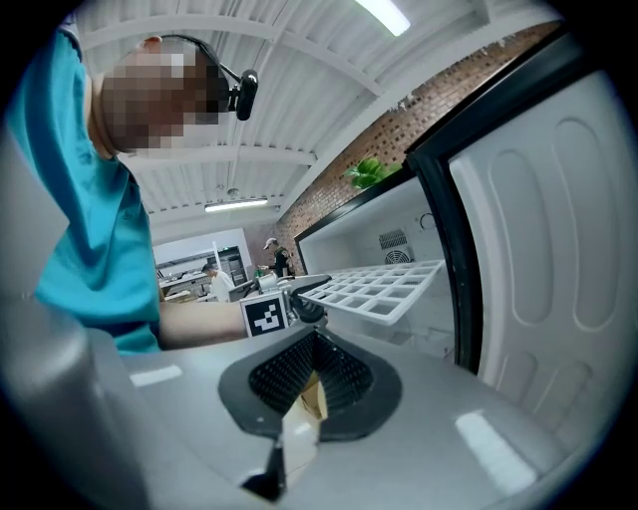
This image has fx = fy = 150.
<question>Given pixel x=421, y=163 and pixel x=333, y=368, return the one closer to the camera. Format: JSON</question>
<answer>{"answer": "pixel x=333, y=368"}</answer>
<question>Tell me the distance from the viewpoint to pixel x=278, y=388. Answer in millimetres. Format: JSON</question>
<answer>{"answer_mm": 65}</answer>
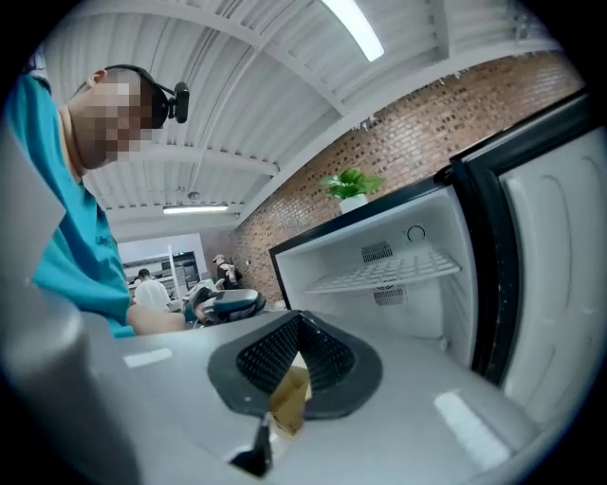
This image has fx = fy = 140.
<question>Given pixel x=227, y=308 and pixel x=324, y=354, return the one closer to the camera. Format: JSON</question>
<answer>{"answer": "pixel x=324, y=354"}</answer>
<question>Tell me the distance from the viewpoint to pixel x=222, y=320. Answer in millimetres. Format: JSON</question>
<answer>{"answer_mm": 188}</answer>
